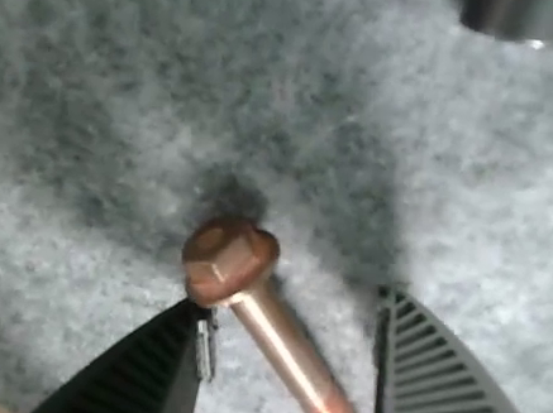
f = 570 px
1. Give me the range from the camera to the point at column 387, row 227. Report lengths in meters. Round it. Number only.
0.12
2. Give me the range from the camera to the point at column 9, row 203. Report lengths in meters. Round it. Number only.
0.12
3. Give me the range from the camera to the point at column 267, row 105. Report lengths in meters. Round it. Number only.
0.11
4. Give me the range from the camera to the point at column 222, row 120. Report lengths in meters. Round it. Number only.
0.11
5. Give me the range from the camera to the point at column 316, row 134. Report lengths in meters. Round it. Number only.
0.11
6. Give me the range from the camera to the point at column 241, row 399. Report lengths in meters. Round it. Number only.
0.14
